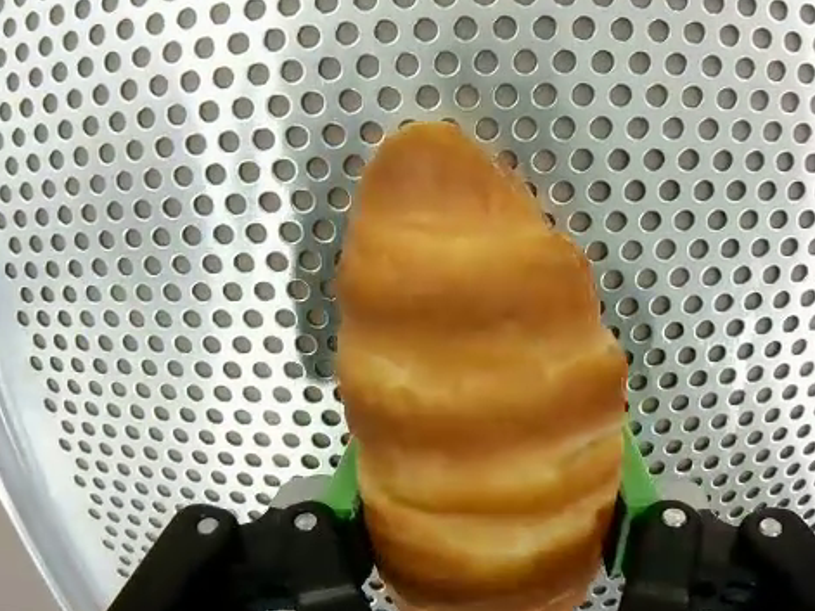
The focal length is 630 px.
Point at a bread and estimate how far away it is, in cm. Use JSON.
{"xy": [480, 367], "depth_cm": 9.6}
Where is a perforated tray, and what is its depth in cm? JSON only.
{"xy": [744, 51], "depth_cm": 12.6}
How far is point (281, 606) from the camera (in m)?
0.096
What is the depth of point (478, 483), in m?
0.097
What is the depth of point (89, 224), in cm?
13.2
